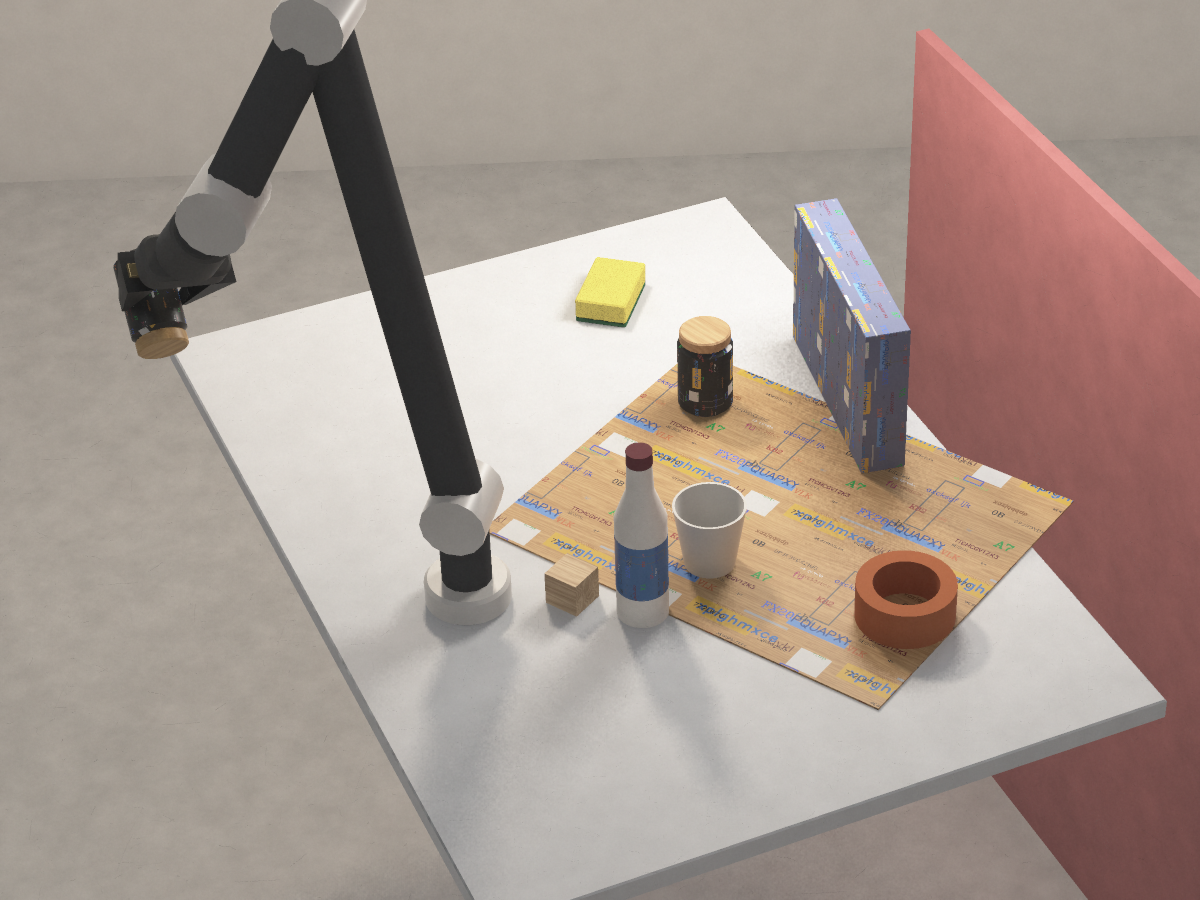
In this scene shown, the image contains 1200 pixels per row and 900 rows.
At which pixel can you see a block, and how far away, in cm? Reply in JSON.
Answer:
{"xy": [571, 584], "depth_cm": 328.3}

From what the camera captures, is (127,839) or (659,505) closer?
(659,505)

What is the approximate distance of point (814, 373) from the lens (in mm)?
3639

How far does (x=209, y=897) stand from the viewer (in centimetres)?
426.9

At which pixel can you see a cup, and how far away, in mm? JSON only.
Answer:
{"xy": [709, 527], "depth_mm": 3289}

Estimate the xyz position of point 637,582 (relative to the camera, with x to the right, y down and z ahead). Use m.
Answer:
(0.042, 0.148, 3.242)

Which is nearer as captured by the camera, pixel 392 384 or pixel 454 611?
pixel 454 611

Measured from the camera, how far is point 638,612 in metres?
3.270

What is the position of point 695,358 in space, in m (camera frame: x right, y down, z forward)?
(0.116, -0.111, 3.533)

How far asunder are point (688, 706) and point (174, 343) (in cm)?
68.7

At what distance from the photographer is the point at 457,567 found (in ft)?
10.730

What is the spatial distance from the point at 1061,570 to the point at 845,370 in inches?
26.59

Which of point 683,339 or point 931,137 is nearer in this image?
point 683,339

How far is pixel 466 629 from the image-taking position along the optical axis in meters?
3.294

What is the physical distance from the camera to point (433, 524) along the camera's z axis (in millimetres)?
3222

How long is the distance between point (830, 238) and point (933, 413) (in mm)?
786

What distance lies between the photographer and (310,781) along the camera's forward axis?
4456 mm

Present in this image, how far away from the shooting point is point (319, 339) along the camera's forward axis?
375.1cm

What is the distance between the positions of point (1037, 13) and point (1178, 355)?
2258 millimetres
